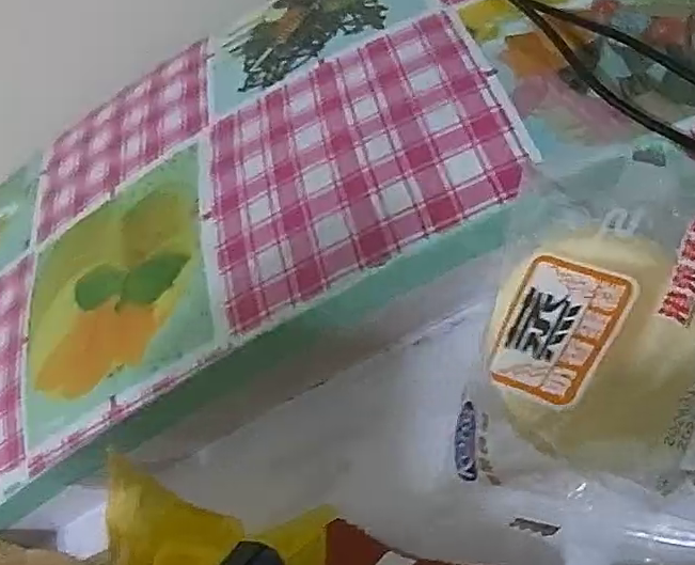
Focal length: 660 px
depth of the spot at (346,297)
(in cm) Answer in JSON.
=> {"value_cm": 19.1}
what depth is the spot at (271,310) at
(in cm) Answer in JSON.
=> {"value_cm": 23.6}
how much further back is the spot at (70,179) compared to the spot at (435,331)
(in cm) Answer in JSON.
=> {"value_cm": 15.5}
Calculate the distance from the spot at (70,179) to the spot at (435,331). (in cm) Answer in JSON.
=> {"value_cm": 25.6}
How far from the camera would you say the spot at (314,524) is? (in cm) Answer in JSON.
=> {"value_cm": 17.9}
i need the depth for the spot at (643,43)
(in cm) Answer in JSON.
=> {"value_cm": 22.3}
